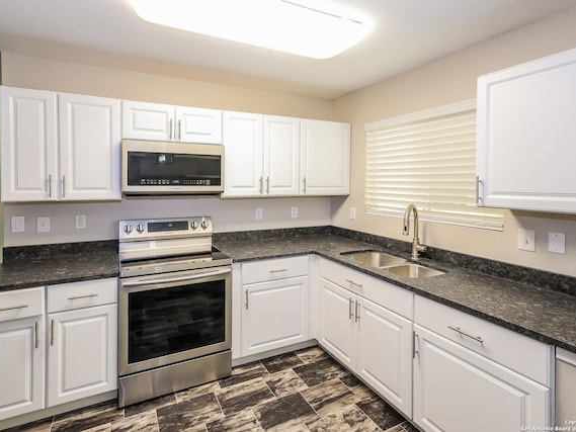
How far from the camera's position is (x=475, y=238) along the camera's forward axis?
2.23 metres

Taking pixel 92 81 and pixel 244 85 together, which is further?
pixel 244 85

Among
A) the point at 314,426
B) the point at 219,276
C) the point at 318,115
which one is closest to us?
the point at 314,426

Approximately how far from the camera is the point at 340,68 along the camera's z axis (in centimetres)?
259

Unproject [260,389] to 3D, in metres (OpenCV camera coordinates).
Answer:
(-0.19, 1.20, 2.36)

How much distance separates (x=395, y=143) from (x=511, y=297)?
5.04 ft

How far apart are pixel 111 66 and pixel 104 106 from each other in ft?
1.58

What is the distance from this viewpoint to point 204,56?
2.35m

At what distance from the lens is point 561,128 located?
1.48 metres

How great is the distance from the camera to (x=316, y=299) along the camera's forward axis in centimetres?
285

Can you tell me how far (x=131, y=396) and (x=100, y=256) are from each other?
0.99 meters

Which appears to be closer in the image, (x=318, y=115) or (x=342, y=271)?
(x=342, y=271)

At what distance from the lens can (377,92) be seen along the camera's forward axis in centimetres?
298

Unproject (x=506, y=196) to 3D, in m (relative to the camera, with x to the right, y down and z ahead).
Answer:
(1.09, -0.10, 1.71)

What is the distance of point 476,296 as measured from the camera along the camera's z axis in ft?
5.62

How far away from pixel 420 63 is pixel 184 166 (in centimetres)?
188

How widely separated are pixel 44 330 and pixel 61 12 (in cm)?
175

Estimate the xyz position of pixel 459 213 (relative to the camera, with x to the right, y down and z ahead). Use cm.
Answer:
(117, -1, 234)

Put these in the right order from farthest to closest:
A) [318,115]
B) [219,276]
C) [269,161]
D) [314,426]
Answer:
[318,115]
[269,161]
[219,276]
[314,426]

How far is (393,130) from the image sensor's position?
2.85m

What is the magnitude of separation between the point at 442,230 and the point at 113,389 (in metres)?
2.45

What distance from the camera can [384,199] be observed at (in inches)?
116

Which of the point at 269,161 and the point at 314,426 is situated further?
the point at 269,161
